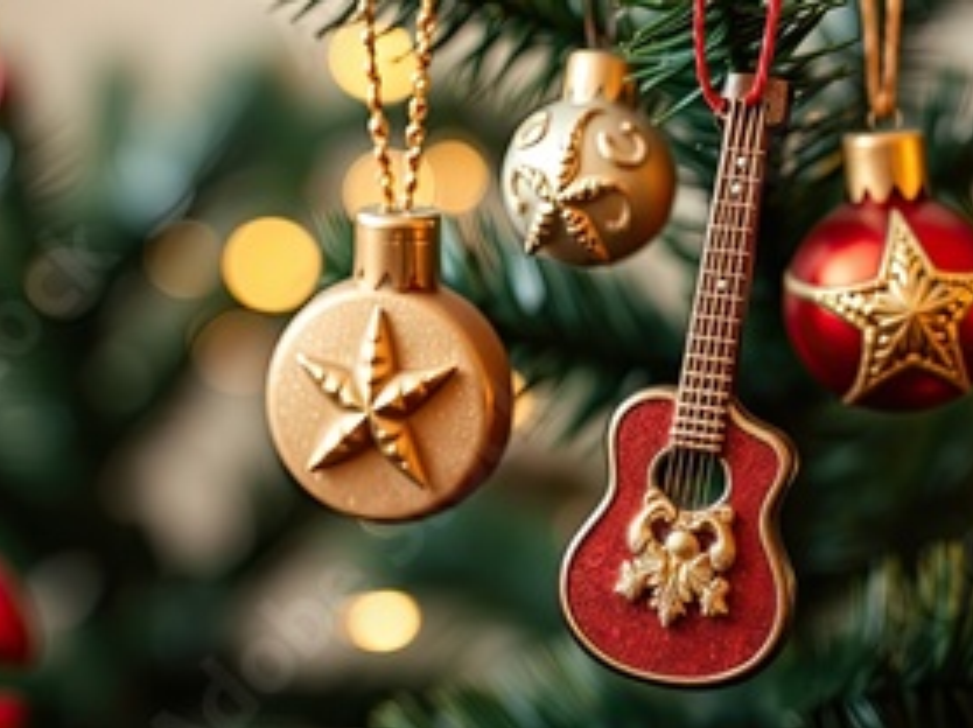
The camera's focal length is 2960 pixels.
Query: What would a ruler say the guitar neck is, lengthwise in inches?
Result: Approximately 2.6 inches.
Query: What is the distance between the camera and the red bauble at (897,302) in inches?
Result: Approximately 21.4 inches.
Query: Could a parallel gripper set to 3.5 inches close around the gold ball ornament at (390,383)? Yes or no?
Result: Yes.
